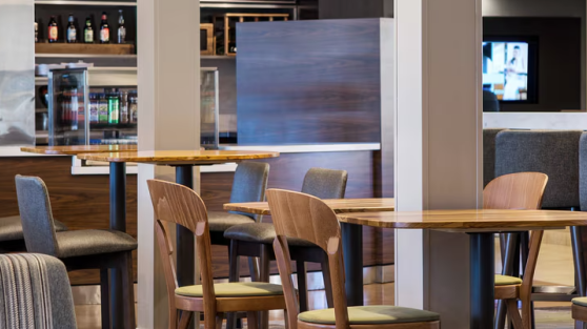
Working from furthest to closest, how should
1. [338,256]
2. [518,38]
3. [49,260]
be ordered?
[518,38] → [338,256] → [49,260]

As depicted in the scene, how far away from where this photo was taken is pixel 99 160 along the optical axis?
17.1 ft

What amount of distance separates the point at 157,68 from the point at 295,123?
2469mm

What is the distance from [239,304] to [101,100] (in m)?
3.35

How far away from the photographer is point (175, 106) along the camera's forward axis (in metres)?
5.72

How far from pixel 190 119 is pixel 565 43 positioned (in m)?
13.0

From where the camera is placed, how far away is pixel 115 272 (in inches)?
234

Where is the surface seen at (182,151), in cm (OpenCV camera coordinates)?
(-49, -6, 534)

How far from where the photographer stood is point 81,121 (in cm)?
695

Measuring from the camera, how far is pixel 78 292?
711cm

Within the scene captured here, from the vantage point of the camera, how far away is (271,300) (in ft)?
13.0

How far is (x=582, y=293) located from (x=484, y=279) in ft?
6.59

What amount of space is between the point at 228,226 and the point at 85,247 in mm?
855

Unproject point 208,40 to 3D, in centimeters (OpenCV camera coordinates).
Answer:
(-69, -102, 979)

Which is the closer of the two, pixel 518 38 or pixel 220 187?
pixel 220 187

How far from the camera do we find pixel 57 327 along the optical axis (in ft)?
8.14

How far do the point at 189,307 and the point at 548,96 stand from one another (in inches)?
573

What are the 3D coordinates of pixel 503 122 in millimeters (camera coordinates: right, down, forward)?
(1367, -275, 7672)

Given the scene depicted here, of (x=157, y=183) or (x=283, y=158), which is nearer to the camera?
(x=157, y=183)

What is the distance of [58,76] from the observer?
6899 millimetres

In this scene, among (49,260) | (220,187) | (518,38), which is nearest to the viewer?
(49,260)

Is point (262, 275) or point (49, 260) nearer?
point (49, 260)

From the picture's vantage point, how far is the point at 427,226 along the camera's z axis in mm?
3183
